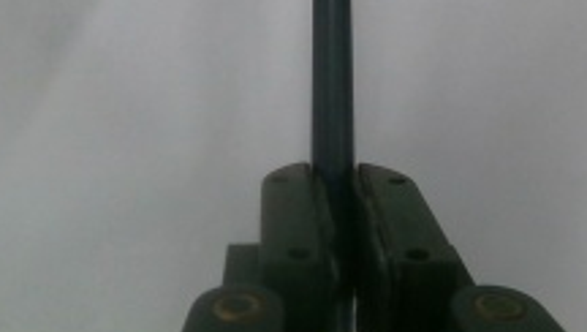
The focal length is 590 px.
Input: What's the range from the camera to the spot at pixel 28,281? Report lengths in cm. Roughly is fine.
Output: 13
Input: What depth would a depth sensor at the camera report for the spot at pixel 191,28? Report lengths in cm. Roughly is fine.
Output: 13
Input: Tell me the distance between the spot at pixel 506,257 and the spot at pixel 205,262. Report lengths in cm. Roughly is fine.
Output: 7
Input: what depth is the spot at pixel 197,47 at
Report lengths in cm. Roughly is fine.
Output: 13
